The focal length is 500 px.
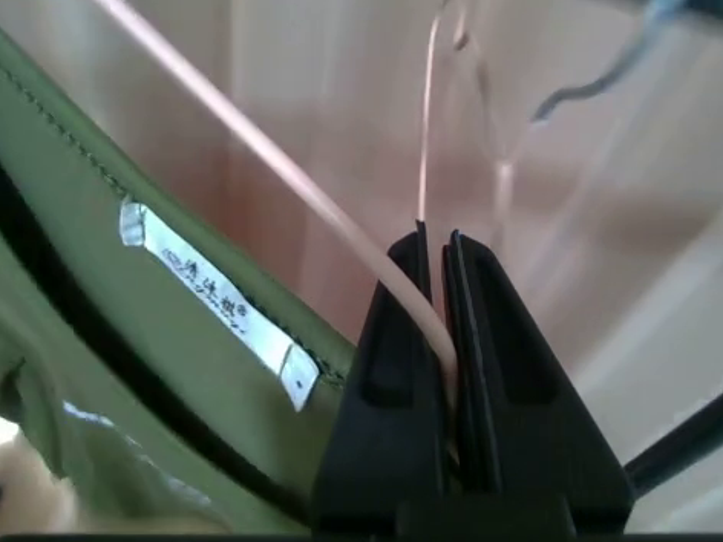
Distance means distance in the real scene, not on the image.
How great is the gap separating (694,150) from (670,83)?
8.4 centimetres

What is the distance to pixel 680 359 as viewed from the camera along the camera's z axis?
70.0 cm

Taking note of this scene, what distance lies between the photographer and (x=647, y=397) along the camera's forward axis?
30.99 inches

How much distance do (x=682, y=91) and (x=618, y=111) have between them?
5.2 cm

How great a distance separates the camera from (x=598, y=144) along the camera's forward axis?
0.45m

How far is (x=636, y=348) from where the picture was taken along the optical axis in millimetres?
683

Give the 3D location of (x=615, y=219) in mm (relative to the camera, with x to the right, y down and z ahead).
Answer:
(269, -54, 509)

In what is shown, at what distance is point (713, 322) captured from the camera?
635 mm

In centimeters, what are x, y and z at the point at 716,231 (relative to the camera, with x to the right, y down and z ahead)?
(39.0, -4.3, 51.5)

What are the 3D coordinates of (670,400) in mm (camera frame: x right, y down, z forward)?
(519, 218, 793)

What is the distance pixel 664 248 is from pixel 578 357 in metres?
0.23

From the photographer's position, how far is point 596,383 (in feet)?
2.50

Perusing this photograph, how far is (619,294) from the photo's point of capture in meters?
0.60

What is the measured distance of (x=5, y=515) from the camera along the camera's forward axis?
932mm

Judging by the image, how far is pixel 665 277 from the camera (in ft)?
1.88
